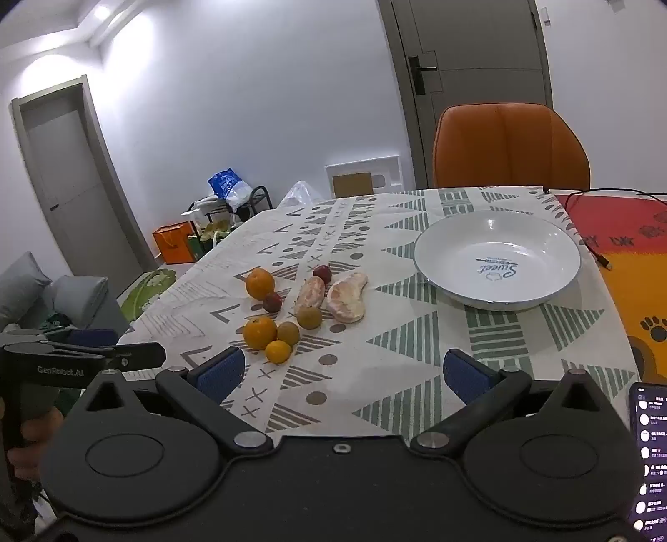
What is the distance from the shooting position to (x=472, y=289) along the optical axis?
32.9 cm

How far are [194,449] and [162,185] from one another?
109.98 inches

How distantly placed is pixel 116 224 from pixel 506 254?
2.989m

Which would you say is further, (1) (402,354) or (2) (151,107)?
(2) (151,107)

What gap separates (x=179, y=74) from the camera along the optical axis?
166.9 cm

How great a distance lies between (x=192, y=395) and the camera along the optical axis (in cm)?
6.8

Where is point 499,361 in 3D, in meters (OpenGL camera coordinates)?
(0.141, -0.078, -0.247)

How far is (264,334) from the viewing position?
32.5 centimetres

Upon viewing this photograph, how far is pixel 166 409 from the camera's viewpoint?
0.233 ft

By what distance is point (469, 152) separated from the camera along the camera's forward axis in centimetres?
74.1

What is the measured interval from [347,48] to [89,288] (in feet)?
6.290

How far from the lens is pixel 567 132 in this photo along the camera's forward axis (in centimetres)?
62.8

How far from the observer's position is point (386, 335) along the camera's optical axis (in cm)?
31.0

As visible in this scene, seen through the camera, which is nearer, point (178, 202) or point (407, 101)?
point (407, 101)

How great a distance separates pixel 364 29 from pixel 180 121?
4.822 feet

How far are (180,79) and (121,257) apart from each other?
64.65 inches

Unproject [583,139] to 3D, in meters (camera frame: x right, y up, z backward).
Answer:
(1.123, 0.631, -1.020)

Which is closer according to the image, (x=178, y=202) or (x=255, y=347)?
(x=255, y=347)

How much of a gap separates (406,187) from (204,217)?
4.680ft

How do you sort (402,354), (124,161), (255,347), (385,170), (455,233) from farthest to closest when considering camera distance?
(124,161) → (385,170) → (455,233) → (255,347) → (402,354)

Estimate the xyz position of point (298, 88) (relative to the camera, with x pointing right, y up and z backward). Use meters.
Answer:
(-0.262, 1.121, -1.615)

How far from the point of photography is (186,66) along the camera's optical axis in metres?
1.630

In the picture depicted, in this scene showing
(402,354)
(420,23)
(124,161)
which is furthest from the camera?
(124,161)
